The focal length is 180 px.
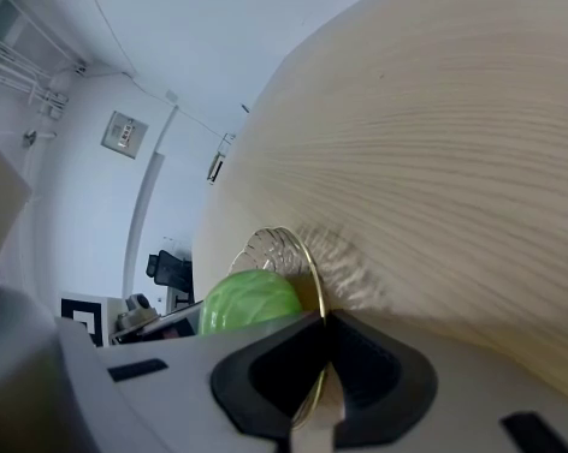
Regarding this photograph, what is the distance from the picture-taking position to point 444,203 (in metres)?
0.069

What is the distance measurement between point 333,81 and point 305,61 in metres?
0.287

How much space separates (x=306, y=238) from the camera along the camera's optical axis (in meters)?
0.156

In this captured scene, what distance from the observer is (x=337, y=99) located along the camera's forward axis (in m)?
0.188

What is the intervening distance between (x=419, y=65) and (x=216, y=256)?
44.9 cm

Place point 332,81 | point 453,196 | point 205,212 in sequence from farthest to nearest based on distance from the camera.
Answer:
point 205,212
point 332,81
point 453,196

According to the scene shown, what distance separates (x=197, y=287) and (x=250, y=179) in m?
0.336

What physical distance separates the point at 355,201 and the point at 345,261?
0.044 metres

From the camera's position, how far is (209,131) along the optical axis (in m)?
2.426

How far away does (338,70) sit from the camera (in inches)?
8.45

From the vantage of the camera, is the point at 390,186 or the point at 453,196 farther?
the point at 390,186

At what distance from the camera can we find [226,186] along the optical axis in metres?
0.534

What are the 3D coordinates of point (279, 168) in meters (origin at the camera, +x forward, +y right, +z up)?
(0.253, -0.008, 0.081)

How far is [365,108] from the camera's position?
0.465 ft

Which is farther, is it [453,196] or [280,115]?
[280,115]

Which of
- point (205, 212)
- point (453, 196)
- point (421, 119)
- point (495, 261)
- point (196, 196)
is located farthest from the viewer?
point (196, 196)

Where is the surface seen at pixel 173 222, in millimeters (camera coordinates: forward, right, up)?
(2678, -1676, 51)

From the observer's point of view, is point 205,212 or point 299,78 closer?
point 299,78

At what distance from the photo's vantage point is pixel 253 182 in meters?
0.333

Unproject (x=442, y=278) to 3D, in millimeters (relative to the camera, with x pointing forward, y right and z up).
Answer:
(63, 72, -25)

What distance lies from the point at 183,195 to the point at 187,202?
12.0 cm

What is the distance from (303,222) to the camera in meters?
0.166
